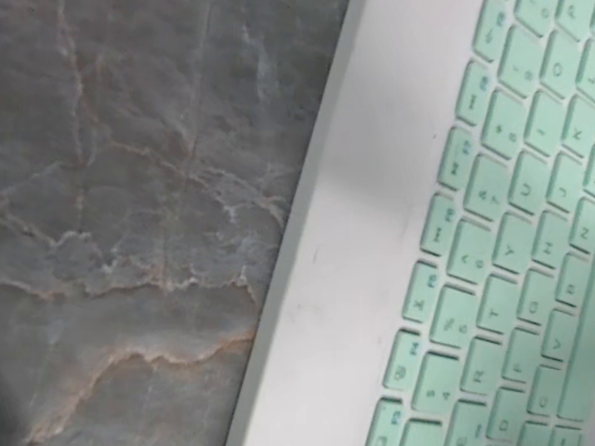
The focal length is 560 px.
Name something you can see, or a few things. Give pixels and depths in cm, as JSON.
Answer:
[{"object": "keypad", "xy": [493, 291], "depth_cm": 16.1}]

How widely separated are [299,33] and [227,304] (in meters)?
0.06

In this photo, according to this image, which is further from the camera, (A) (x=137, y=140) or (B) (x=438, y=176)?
(B) (x=438, y=176)

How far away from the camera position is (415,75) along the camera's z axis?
13.6cm

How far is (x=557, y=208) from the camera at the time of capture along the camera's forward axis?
0.17 m

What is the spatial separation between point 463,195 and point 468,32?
0.04 metres

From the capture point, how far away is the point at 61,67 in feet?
0.32

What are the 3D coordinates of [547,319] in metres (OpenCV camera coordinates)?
(0.079, 0.028, 0.177)

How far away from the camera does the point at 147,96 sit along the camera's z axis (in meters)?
0.11

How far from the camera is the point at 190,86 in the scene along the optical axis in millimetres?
111

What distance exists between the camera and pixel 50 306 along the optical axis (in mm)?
102

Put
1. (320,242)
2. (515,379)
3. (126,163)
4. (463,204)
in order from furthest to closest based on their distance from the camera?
(515,379) → (463,204) → (320,242) → (126,163)

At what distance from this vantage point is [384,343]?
0.14 meters

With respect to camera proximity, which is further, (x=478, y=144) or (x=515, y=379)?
(x=515, y=379)

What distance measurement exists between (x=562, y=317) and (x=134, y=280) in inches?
5.43

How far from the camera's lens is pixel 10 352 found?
0.327 feet

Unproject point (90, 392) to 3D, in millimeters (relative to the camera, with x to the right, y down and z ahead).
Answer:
(-40, 30, 108)

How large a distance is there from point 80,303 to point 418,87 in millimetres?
90
